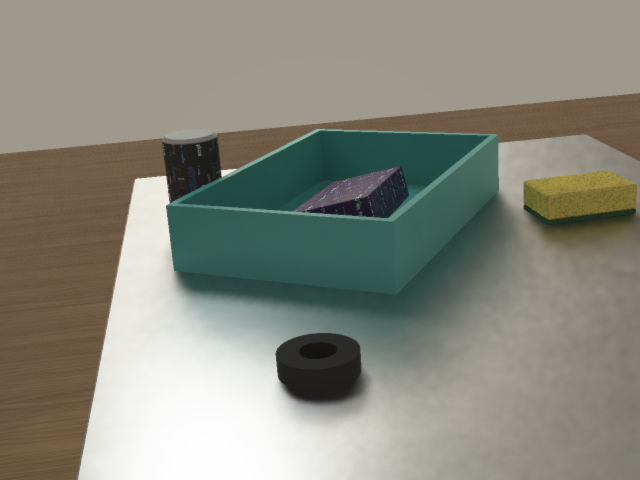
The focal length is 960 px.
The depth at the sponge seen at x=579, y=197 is 110.2 centimetres.
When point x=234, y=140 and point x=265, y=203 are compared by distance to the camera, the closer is point x=265, y=203.
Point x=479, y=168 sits 116.8 centimetres from the camera.
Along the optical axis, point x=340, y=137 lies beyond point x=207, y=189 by 24.5 centimetres.
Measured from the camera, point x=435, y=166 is 127.7 centimetres away.
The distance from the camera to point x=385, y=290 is 94.0 centimetres.
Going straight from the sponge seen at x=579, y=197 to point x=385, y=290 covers 30.2 centimetres.
